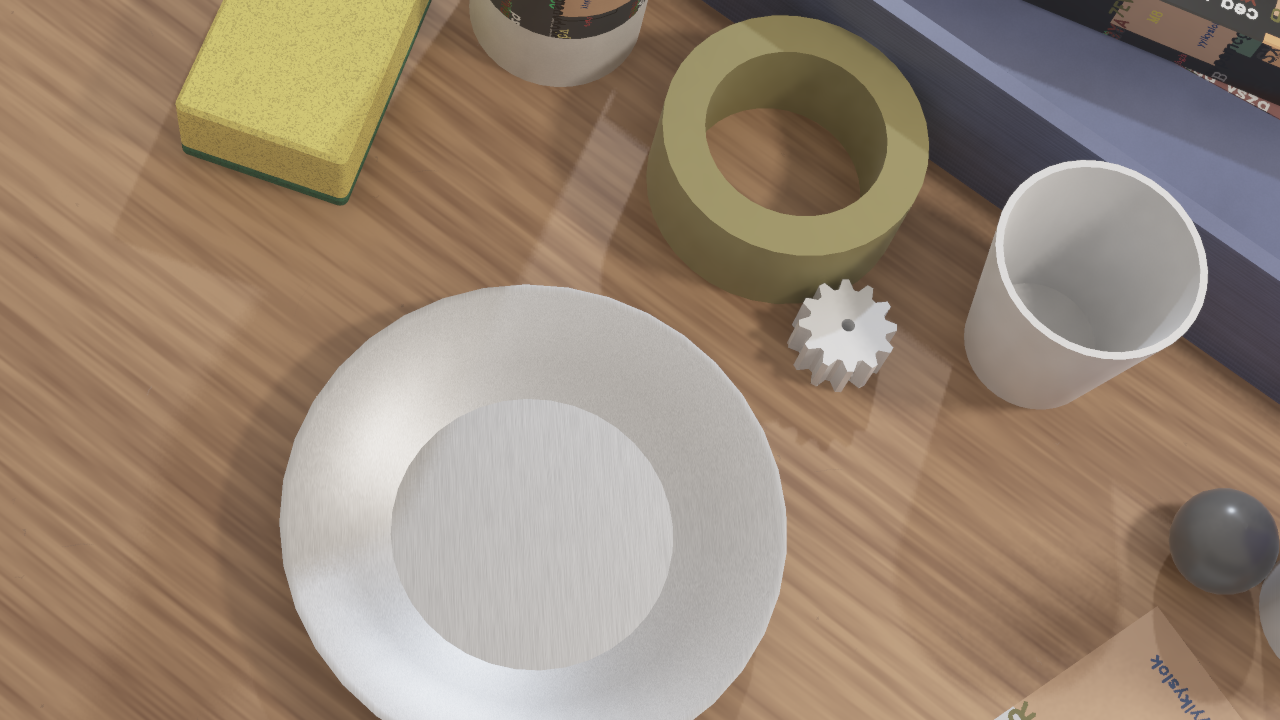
the ball located at (x=1224, y=541) range from camera: 79.7 centimetres
depth at the gear located at (x=842, y=335): 82.7 centimetres
the cup located at (x=1082, y=283) depth (from camera): 85.8 centimetres
the plate located at (x=533, y=515) distance from viewpoint: 80.1 centimetres
measured distance the ball located at (x=1224, y=541) to the gear located at (x=842, y=335): 17.0 centimetres
